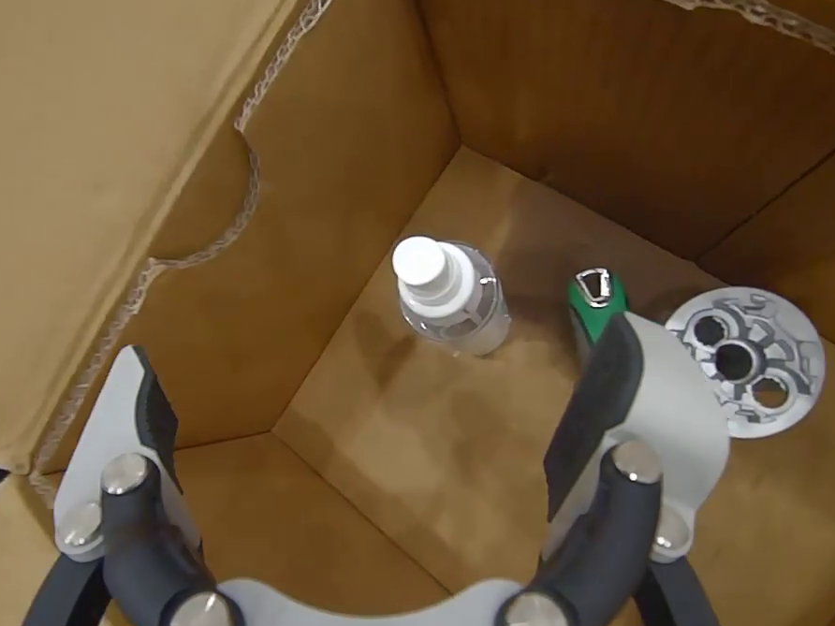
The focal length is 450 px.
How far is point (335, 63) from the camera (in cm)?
15.6
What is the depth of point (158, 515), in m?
0.073
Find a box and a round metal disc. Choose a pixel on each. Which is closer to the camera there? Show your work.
Box: at (157, 84), depth ≈ 12.8 cm
Round metal disc: at (761, 352), depth ≈ 17.1 cm
Comparison: 12.8 < 17.1
Closer: box
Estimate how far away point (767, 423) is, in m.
0.167
